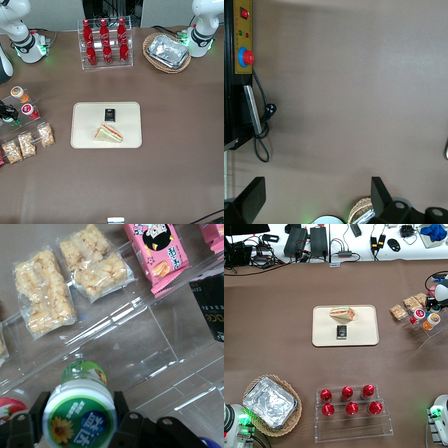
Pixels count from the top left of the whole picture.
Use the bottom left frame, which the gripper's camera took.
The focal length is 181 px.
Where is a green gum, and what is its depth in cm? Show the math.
Position in the image: (80, 413)
Edge pixels: (46, 404), (114, 404)
Apparent span = 114 - 46 = 68 px
True span ~ 4.6 cm
Distance from the camera = focal length * true span / apparent span = 181 * 4.6 / 68 = 12.2 cm
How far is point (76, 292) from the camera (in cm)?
27.5
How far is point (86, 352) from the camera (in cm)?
29.0
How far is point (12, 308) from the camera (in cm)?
28.2
